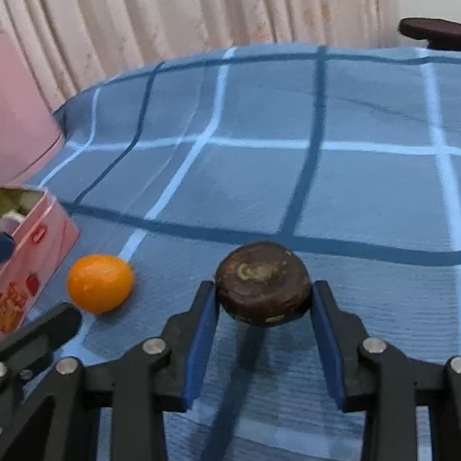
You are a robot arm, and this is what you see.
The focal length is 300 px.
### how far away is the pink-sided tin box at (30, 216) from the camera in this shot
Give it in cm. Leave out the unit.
17.2

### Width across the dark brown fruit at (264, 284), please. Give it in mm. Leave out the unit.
36

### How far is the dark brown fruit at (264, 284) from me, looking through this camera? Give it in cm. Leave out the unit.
11.1

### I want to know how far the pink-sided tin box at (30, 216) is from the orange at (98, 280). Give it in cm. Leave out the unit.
9.0

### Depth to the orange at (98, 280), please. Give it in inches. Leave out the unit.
5.8

